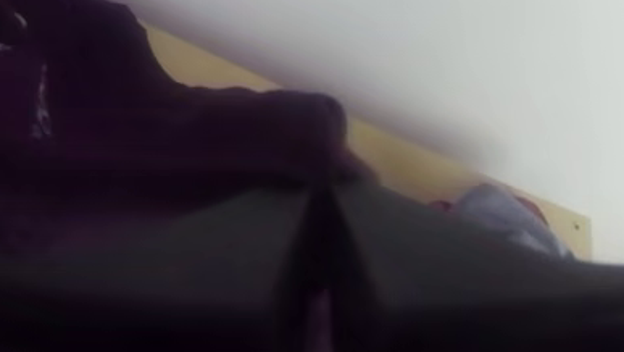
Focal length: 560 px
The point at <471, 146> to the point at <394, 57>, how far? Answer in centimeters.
~16cm
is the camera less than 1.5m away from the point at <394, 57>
yes
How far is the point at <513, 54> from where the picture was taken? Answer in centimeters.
~55cm
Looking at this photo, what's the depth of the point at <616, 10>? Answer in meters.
~0.48m
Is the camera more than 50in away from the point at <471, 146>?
no
